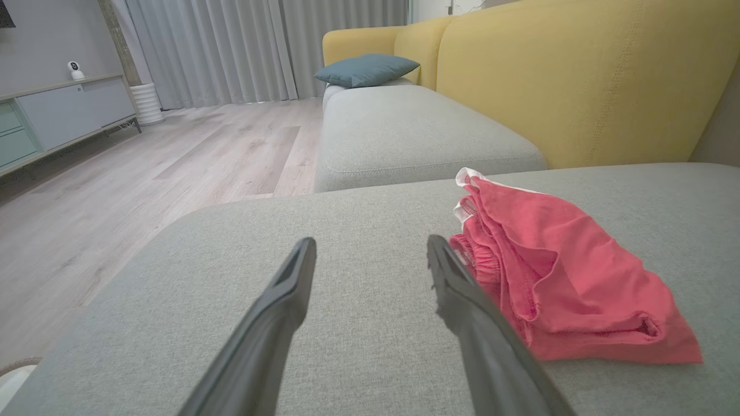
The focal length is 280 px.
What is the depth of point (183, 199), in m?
1.30
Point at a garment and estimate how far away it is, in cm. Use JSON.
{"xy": [587, 307], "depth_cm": 19.3}
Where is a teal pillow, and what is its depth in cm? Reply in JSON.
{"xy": [368, 70], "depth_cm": 156.6}
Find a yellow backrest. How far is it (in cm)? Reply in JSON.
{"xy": [597, 74], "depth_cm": 55.6}
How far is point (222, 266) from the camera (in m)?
0.32
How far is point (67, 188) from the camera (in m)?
1.51
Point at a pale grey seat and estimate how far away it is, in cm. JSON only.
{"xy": [373, 366], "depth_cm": 20.8}
